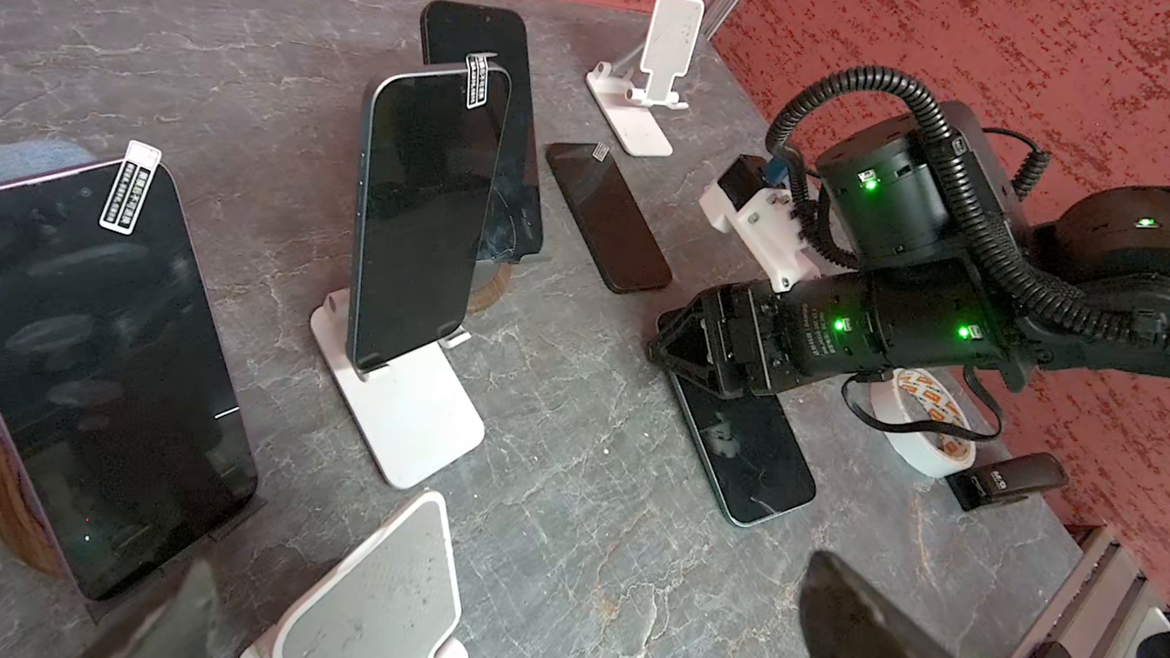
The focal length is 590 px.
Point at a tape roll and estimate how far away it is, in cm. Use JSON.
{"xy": [910, 448], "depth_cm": 50.8}
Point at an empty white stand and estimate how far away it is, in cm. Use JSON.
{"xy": [368, 639], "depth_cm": 18.8}
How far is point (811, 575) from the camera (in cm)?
9.3
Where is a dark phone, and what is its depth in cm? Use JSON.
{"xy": [747, 450], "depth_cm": 43.1}
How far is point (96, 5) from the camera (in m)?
0.41
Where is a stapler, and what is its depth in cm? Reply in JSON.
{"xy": [1010, 482], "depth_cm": 50.1}
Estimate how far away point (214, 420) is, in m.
0.24
